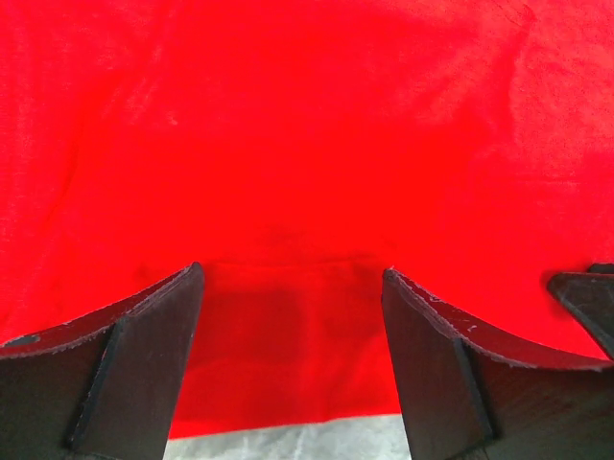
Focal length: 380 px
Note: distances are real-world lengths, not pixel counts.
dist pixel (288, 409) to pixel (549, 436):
155 millimetres
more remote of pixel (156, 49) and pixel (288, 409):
pixel (288, 409)
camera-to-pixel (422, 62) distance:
195 millimetres
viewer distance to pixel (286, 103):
174 millimetres
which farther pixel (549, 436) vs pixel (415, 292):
pixel (415, 292)
